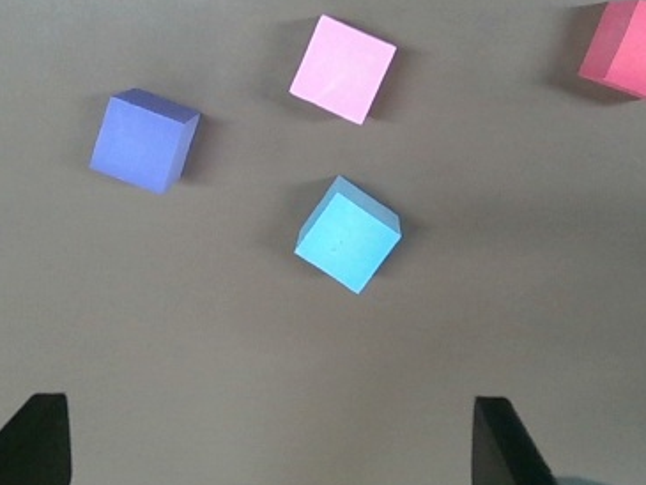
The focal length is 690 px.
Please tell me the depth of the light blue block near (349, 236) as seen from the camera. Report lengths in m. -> It's about 0.530 metres away.
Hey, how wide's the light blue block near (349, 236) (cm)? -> 6.4 centimetres wide.
